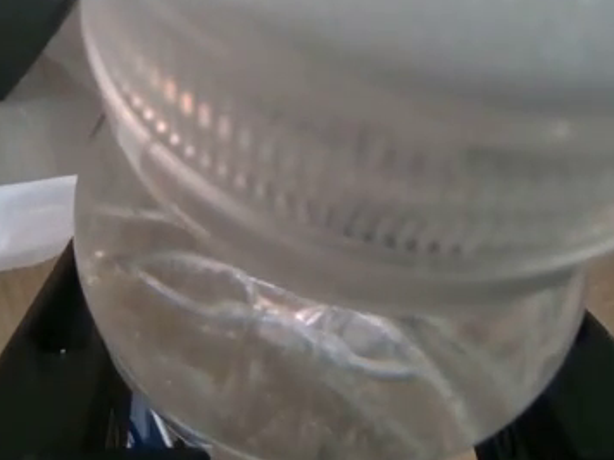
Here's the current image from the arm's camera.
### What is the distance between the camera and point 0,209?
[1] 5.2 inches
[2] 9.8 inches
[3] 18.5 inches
1

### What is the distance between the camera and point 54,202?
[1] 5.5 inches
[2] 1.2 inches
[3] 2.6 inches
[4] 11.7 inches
1

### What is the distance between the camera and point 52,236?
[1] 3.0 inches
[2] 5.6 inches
2

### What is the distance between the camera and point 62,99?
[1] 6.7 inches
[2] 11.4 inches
2

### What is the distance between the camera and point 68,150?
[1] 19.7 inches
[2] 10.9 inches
2

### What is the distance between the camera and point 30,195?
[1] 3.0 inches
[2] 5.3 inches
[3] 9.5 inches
2

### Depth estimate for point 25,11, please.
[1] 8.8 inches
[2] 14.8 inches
1

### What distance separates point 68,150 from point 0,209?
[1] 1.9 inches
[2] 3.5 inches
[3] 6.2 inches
3

